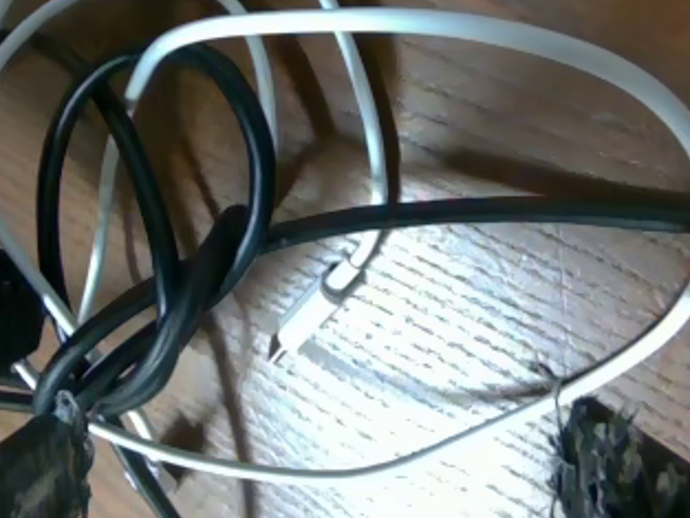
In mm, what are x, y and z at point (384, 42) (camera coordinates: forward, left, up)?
(134, -7, 41)

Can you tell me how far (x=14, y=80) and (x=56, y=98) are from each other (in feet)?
0.047

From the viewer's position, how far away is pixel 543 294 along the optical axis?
0.450ft

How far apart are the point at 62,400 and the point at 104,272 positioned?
2.21 inches

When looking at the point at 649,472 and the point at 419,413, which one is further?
the point at 419,413

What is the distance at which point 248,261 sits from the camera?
125 mm

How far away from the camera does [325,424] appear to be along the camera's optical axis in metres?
0.169

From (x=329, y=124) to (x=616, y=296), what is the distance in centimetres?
6.3

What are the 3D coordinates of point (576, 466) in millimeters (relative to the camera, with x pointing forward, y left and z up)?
(93, -29, -26)

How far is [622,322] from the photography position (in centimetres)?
13.3

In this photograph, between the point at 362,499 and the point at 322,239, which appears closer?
the point at 322,239

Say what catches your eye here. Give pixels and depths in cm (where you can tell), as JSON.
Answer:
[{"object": "small white plug", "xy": [307, 316], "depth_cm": 16.1}, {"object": "white cable", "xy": [486, 36]}, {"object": "black cable", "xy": [146, 192]}]

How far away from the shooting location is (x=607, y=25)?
118 mm

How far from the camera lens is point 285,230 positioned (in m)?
0.142

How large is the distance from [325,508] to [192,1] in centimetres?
12.2

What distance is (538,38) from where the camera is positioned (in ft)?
0.399

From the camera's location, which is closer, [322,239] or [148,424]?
[322,239]

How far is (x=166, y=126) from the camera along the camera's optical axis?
0.528 ft
